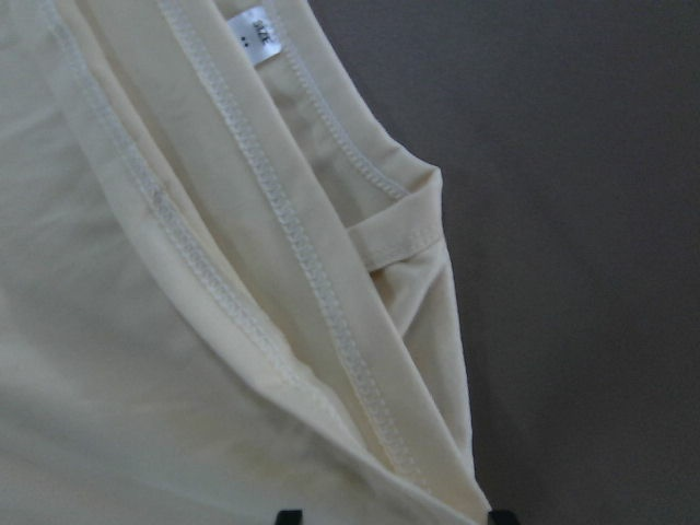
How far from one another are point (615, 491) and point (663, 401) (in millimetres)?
33

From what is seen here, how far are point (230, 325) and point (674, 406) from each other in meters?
0.150

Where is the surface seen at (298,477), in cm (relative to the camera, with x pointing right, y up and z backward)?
(-1.8, -7.3, -17.0)

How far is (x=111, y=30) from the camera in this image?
0.191m

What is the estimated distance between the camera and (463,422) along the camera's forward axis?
0.168 metres

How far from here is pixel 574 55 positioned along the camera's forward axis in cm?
17.5

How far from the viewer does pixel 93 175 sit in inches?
7.40

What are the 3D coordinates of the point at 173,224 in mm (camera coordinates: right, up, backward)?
(-64, 13, -182)

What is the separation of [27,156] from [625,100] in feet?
0.714

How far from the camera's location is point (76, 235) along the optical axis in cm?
18.9

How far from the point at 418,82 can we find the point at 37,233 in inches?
5.99

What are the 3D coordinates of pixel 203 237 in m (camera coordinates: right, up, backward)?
(-0.053, 0.008, -0.181)

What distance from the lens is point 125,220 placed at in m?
0.185

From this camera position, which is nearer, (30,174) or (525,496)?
(525,496)

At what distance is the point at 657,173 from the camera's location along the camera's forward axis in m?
0.169

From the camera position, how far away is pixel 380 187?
17.6 cm

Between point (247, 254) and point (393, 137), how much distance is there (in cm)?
6.7

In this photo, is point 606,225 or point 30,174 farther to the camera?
point 30,174

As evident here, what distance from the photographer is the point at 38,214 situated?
0.626 feet

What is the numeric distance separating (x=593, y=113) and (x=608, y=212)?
0.035 metres

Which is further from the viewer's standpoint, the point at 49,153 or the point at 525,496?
the point at 49,153
